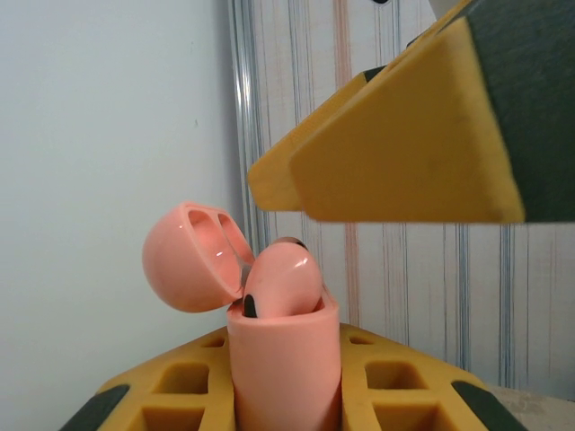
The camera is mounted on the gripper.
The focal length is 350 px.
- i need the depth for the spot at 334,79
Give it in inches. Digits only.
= 30.2
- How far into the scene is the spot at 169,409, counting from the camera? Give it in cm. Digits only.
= 6.2
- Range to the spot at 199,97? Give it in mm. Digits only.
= 814
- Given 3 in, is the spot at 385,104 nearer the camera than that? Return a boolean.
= True
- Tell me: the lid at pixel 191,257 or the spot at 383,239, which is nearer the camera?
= lid at pixel 191,257
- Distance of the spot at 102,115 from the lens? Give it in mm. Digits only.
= 610
